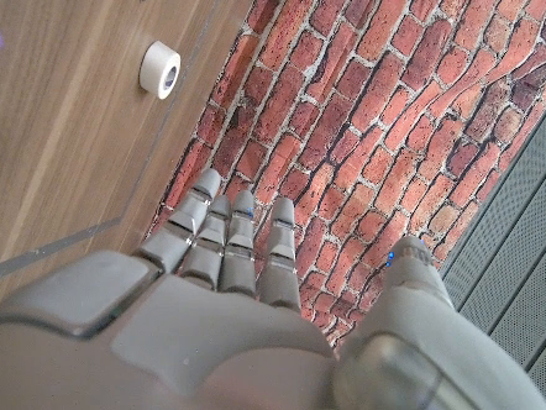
The camera is separated from the tape roll by 31.2 centimeters.
The true width of the tape roll is 4.4 centimeters.
